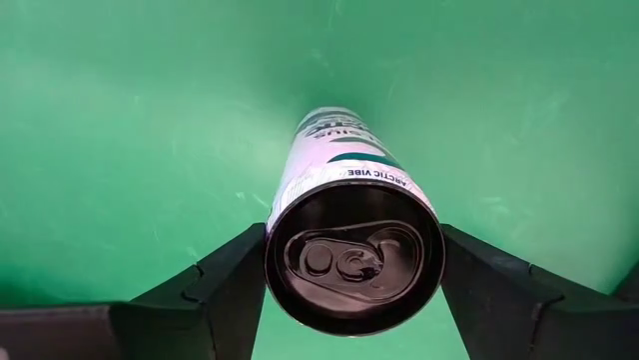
Input: Between the surface at (128, 206) and the surface at (431, 33), which is further from where the shot was taken? Use a full sentence.
Output: For the surface at (431, 33) versus the surface at (128, 206), the deeper object is the surface at (128, 206).
Input: How far is the surface at (620, 275) from me, looking through this camera in mm? Use a full sentence.
Output: The camera sees the surface at (620, 275) at a depth of 267 millimeters.
Input: Figure out whether the surface at (251, 184) or the surface at (196, 34) is nearer the camera. Use a full sentence.
Output: Measured from the camera, the closer of the surface at (196, 34) and the surface at (251, 184) is the surface at (196, 34).
Input: How far away does the surface at (523, 120) sit from the point where this was shot in mm? Use a full sentence.
Output: The surface at (523, 120) appears at a camera distance of 239 millimeters.
Input: Compute the depth of the surface at (615, 120) in camera coordinates. Answer in mm. Use a full sentence.
Output: The surface at (615, 120) appears at a camera distance of 232 millimeters.
